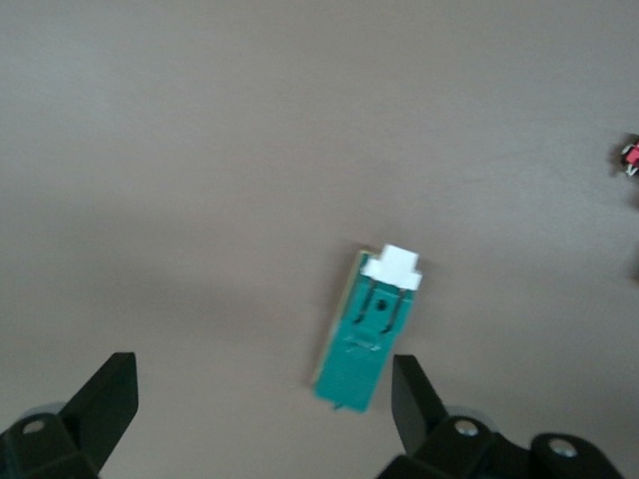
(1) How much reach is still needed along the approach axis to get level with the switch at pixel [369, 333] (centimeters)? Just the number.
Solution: 16.1
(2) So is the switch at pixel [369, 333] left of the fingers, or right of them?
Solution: right
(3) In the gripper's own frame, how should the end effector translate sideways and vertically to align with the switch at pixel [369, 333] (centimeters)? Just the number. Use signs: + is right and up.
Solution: [6.9, -4.2]
